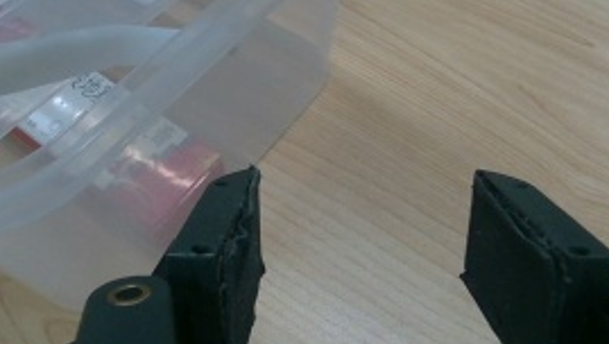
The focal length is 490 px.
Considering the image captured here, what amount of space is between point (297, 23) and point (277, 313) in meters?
0.12

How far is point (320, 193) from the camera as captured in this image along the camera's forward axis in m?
0.23

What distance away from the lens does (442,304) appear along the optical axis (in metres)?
0.20

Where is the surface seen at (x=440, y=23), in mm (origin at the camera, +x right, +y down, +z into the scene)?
(79, -87, 285)

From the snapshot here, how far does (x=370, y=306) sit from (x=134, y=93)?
0.13 metres

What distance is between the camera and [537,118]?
0.829 ft

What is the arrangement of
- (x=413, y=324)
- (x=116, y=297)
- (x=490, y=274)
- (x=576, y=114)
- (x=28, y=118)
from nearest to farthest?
(x=116, y=297) < (x=490, y=274) < (x=413, y=324) < (x=28, y=118) < (x=576, y=114)

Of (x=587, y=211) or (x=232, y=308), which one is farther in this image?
(x=587, y=211)

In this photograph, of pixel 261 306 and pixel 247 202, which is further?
pixel 261 306

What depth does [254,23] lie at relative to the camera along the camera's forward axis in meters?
0.15

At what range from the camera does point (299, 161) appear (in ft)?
0.77

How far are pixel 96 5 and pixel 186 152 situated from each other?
115 mm

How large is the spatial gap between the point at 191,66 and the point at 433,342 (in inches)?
5.51

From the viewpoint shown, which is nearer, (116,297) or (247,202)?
(116,297)

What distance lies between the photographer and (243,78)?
205 millimetres

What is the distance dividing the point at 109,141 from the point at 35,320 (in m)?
0.11

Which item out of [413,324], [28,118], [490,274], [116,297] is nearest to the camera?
[116,297]

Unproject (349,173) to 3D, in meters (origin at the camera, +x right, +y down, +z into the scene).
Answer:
(0.022, 0.001, 0.232)

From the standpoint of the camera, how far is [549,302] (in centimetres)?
7.1

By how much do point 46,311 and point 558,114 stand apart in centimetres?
25.5

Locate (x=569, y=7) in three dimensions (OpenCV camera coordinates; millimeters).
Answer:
(163, -101, 297)

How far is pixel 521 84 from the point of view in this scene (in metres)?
0.26

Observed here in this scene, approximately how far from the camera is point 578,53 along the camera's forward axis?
10.92 inches
